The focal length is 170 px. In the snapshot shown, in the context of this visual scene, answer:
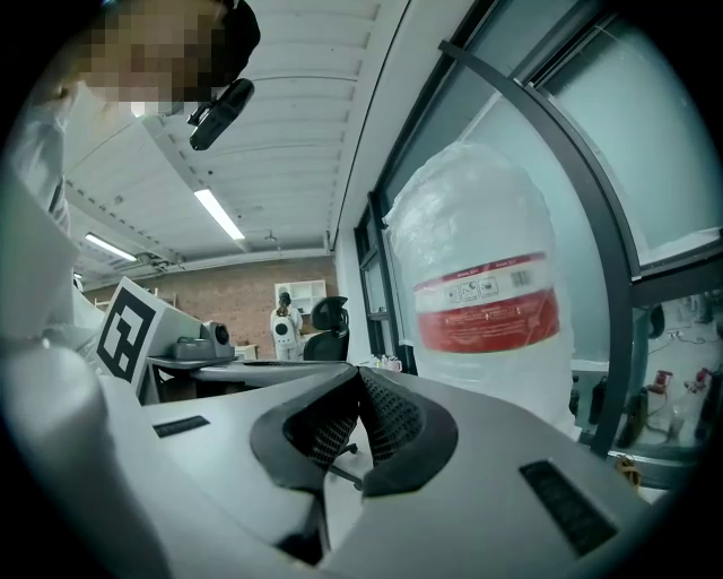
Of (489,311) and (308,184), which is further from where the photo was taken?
(308,184)

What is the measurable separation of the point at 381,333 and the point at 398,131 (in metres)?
2.457

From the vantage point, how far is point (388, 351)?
2332 millimetres

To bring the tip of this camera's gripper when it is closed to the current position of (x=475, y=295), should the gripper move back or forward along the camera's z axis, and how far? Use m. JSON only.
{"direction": "forward", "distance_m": 0.064}

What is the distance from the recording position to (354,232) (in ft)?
9.256

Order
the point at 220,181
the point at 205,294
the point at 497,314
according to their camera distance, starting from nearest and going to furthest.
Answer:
the point at 497,314 < the point at 220,181 < the point at 205,294

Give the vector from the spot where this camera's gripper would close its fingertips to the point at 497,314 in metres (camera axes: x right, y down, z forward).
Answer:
(0.155, -0.022, 0.047)

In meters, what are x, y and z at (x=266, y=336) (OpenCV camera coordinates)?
(-1.902, 1.011, 3.108)

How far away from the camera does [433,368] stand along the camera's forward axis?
0.231 m

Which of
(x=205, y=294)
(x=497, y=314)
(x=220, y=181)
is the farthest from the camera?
(x=205, y=294)

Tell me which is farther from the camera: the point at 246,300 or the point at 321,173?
the point at 246,300

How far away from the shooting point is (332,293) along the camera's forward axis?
3508 mm

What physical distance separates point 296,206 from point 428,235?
104.66 inches

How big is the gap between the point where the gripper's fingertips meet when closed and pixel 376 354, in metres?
2.563

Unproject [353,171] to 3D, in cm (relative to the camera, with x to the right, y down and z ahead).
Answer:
(-7.7, -121.7, 159.9)

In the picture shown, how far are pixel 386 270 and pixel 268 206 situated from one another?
198.0 centimetres

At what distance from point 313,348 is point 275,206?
2388 millimetres

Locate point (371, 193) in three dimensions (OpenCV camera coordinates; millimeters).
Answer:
(133, -1133, 1933)

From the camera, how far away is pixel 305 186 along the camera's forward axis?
200.2cm

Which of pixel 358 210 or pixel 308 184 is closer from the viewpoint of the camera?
pixel 308 184

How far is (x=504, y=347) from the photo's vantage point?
147mm

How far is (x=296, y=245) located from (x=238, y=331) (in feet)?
7.168

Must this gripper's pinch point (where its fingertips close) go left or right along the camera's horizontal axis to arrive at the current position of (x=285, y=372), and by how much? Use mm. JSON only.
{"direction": "left", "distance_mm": 43}

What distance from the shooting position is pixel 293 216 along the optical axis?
102.27 inches

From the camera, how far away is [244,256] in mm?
3067

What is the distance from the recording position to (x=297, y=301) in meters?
3.228

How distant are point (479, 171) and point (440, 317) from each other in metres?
0.190
